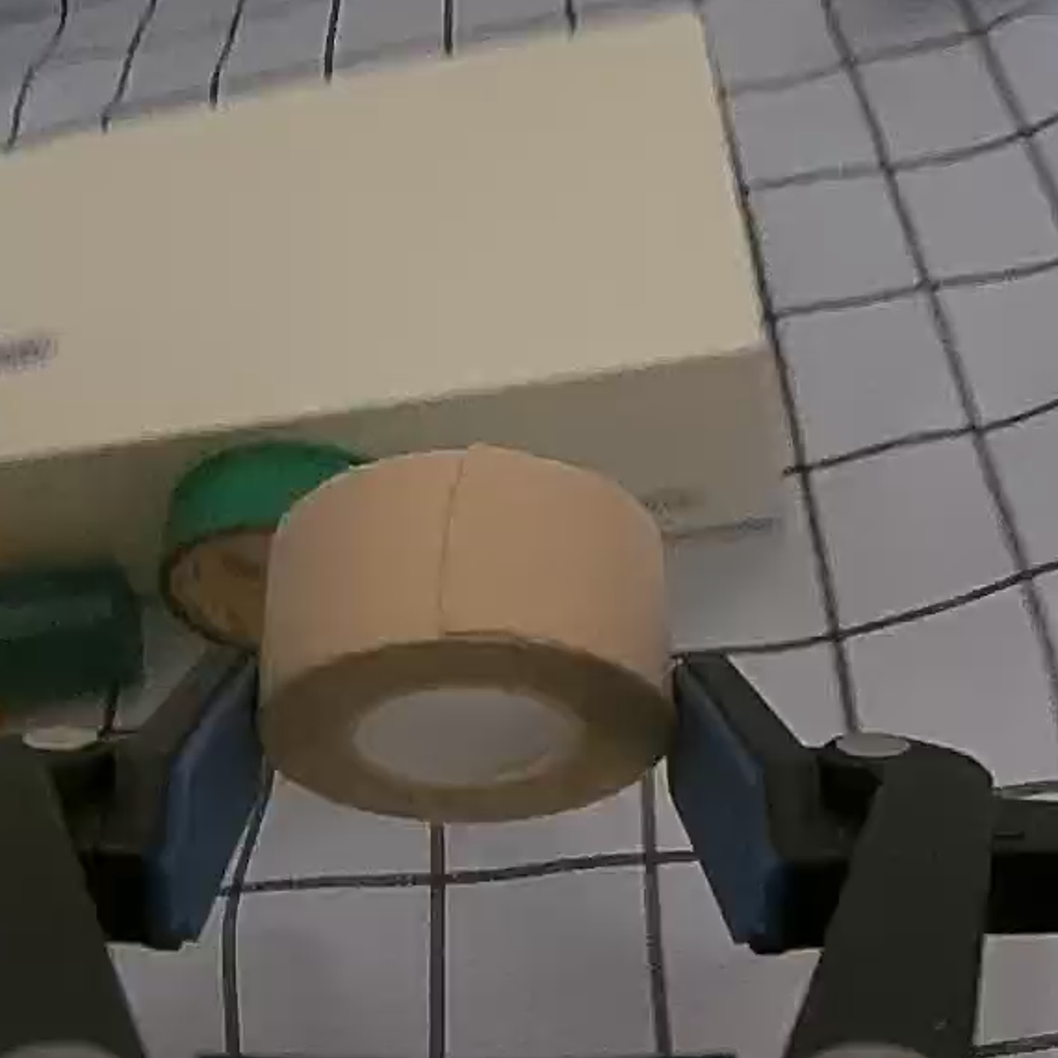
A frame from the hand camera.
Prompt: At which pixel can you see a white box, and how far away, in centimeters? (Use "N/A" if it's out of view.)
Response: [318, 290], 23.4 centimeters

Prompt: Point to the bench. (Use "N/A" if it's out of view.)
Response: N/A

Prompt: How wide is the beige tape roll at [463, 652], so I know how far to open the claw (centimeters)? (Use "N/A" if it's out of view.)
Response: 3.7

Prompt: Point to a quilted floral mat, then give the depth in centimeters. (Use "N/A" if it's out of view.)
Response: N/A

